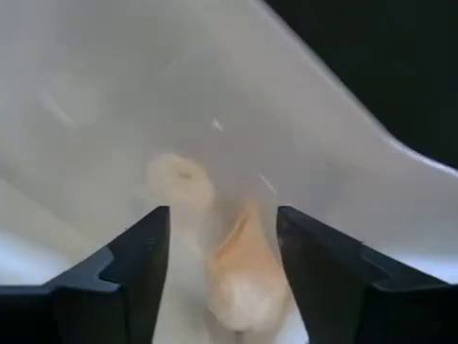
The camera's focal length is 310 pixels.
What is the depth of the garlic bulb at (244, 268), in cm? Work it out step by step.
Physical span ~ 4.3 cm
Edge pixels: (209, 282), (274, 258)
Span in pixels = sqrt((274 - 209)**2 + (282 - 258)**2) = 69 px
Distance from the camera = focal length * physical span / span in pixels = 310 * 4.3 / 69 = 19.3 cm
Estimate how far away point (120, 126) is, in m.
0.171
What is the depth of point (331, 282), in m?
0.072
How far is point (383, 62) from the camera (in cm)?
18.4
